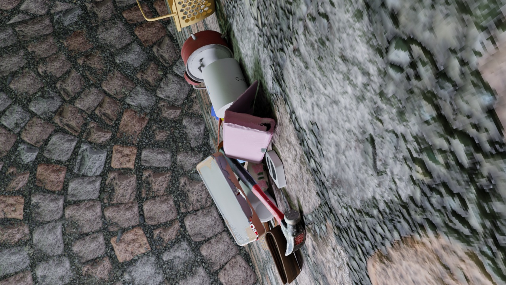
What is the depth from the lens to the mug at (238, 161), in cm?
115.8
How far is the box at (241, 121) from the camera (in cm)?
73.2
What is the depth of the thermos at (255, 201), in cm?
98.1
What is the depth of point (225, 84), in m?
0.741
